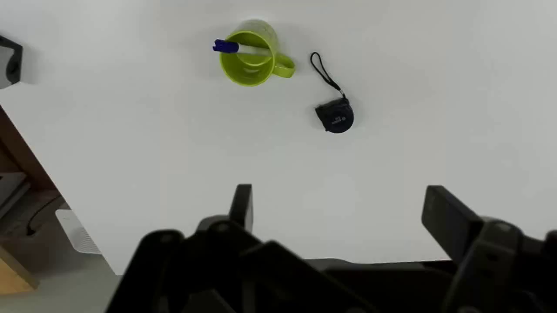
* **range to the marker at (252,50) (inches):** 20.1
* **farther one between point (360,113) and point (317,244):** point (317,244)
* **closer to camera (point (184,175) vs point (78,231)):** point (184,175)
